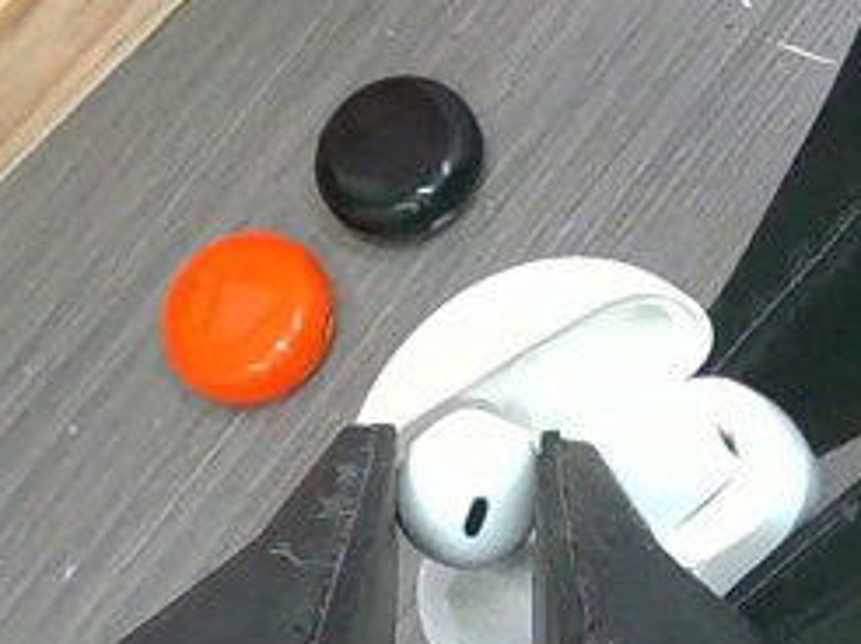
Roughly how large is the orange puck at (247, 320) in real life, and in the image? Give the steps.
Real size ≈ 4.9 cm
Edges: (209, 397), (289, 238)
Size in the image = √((289 − 209)² + (397 − 238)²) = 178 px
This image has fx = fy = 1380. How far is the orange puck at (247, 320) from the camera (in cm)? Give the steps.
Distance from the camera = focal length × real size ÷ size in the image = 1380 × 4.9 ÷ 178 = 38.0 cm
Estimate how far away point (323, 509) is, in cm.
11.7
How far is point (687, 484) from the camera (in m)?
0.149
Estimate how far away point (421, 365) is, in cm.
15.7
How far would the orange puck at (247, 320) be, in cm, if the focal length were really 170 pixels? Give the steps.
Distance from the camera = focal length × real size ÷ size in the image = 170 × 4.9 ÷ 178 = 4.7 cm
